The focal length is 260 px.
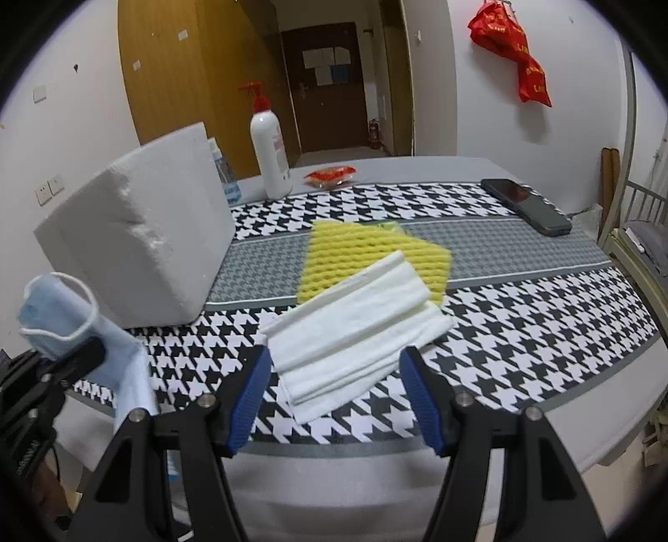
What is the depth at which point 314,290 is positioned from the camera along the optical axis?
0.201 m

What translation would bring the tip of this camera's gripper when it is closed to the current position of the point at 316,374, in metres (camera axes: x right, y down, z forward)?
(-0.013, 0.022, 0.029)

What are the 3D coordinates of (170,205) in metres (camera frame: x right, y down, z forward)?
(-0.140, -0.067, 0.179)

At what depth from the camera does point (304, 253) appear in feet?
0.888

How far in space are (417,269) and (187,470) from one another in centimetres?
18.0

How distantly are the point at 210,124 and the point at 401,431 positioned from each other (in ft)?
5.106

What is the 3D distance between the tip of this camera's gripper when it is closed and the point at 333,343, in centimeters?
3.6

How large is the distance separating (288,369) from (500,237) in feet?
0.877

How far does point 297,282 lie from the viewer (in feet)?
0.780

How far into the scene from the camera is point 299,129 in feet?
10.756

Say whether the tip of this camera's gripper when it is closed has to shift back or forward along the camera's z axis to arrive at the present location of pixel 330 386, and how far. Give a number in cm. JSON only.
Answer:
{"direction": "forward", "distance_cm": 2.5}

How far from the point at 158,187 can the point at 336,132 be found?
383.2 cm

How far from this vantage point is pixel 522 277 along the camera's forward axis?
20.2 centimetres

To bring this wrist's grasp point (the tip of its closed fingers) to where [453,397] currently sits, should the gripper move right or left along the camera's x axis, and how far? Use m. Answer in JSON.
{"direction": "right", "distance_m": 0.040}

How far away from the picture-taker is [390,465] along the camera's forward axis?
0.115 metres

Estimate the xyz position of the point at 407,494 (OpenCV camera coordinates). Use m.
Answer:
(0.040, 0.115, 0.100)

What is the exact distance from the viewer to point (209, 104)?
101.3cm

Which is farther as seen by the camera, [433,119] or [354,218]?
[433,119]

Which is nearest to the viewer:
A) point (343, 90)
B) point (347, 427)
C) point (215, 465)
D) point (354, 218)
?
point (215, 465)

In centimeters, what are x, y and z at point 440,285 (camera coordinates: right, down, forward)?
(7.9, 0.1, 18.0)

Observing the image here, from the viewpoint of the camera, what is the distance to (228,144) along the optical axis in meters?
1.277

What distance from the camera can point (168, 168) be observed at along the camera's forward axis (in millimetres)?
172

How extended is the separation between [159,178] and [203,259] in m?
0.096

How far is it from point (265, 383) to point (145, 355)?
9.3 centimetres

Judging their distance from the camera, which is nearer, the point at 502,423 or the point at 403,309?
the point at 502,423

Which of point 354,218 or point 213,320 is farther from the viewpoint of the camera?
point 354,218

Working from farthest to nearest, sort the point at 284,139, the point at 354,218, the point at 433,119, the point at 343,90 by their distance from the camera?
the point at 343,90
the point at 284,139
the point at 433,119
the point at 354,218
